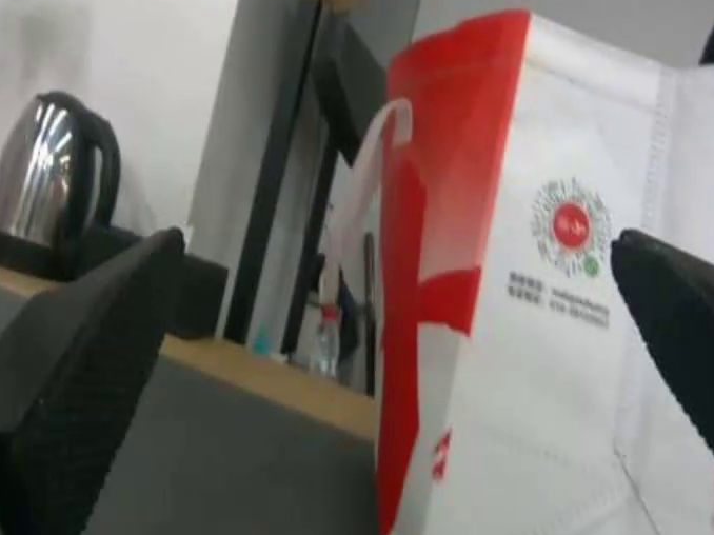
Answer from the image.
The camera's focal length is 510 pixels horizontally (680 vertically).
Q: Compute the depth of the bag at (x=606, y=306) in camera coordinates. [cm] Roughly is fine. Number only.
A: 30
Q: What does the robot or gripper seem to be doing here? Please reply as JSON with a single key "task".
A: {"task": "reaching for or handling a bag"}
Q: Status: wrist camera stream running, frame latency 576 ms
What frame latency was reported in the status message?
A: 576 ms
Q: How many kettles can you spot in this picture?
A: Just one
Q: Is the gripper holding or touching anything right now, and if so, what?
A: The bag is between the gripper's fingers, but it isn't clear whether they are touching it.
